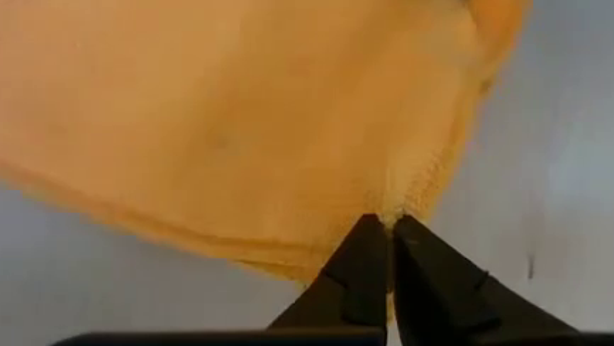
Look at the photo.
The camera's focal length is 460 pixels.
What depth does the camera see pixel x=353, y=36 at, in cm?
15.7cm
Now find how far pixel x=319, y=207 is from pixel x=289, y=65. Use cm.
4.7cm
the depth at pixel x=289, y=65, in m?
0.151m
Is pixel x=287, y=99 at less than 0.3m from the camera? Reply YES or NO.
YES
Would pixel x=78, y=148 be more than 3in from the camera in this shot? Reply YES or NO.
YES
